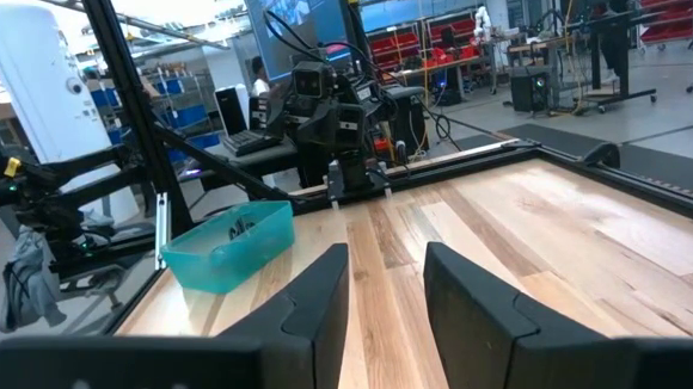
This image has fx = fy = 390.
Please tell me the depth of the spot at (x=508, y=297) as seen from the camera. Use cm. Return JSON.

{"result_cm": 7.0}

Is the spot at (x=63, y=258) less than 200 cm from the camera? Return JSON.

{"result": true}

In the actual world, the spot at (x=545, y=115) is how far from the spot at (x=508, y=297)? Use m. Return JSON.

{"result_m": 4.674}

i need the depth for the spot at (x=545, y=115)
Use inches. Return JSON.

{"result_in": 162.8}

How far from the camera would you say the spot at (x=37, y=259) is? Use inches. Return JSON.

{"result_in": 30.2}

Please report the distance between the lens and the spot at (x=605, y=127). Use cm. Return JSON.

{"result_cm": 335.3}

